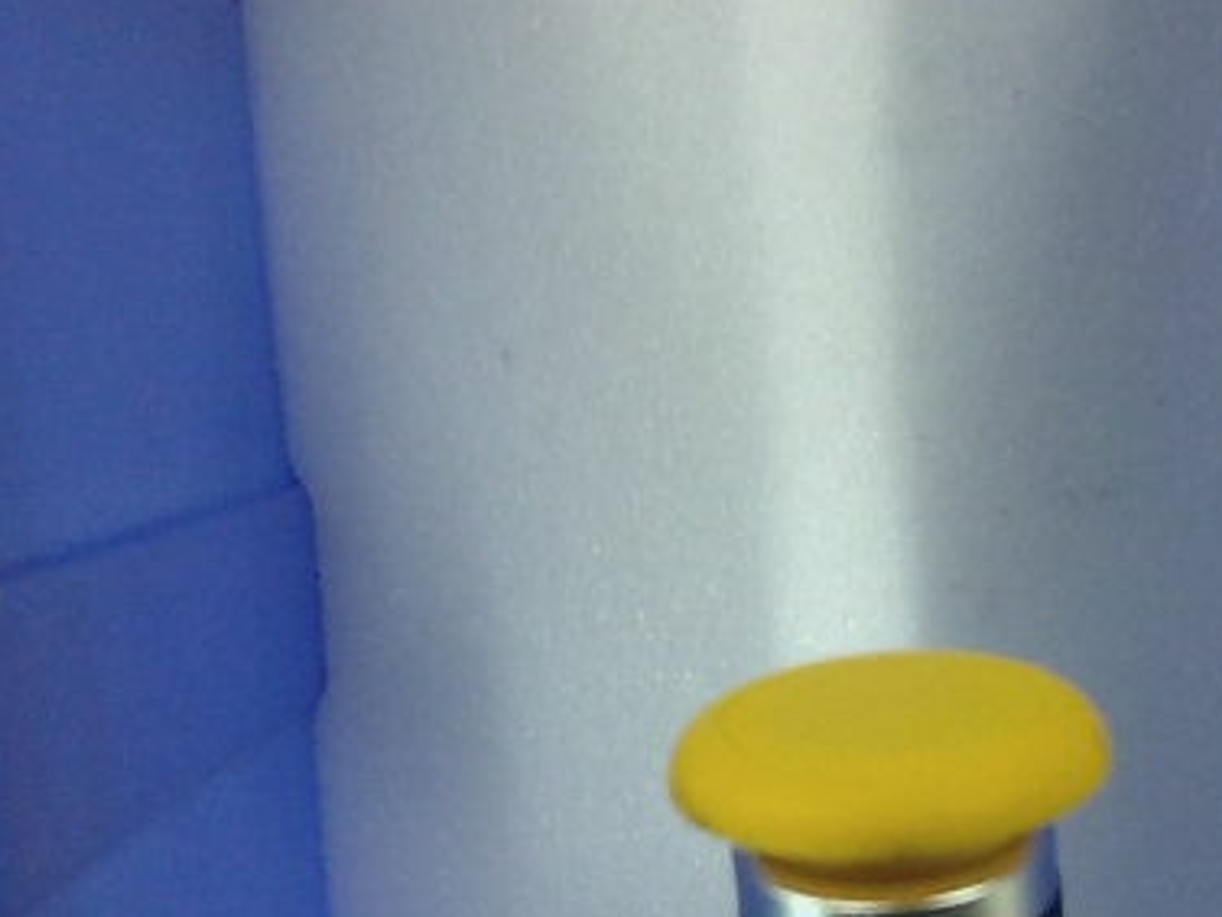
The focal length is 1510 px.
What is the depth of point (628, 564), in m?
0.237
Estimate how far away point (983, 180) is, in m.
0.232
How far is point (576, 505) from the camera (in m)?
0.235
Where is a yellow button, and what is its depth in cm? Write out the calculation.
Position in the image: (882, 769)
Edges: (670, 786), (1111, 749)
Apparent size = √((1111 - 670)² + (786 - 749)²) = 443 px
Actual size ≈ 4.2 cm
Distance from the camera = focal length · actual size / apparent size = 1510 · 4.2 / 443 = 14.3 cm
